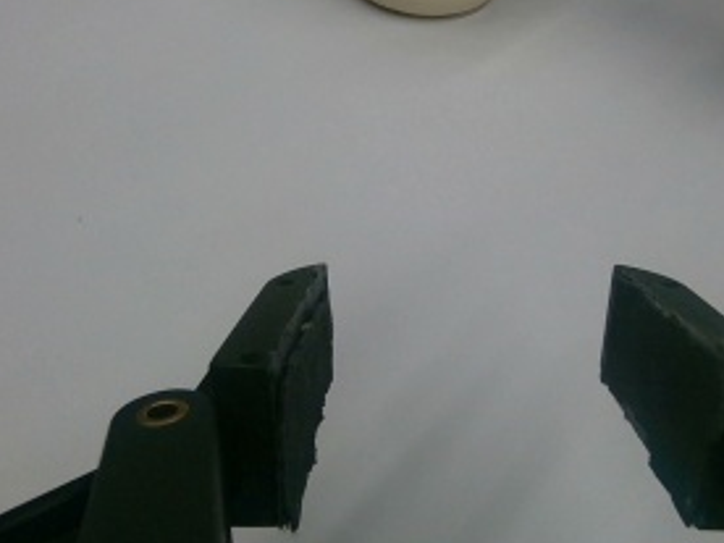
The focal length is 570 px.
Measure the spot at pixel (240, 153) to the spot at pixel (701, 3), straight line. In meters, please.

0.332 metres

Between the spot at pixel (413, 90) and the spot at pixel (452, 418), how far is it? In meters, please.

0.181 metres

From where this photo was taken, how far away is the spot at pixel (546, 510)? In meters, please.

0.175 metres

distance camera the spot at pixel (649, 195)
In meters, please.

0.259 metres

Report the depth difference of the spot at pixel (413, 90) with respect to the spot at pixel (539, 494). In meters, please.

0.122 metres

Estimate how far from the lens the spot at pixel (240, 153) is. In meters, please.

0.270 metres

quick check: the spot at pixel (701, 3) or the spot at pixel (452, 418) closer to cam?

the spot at pixel (452, 418)

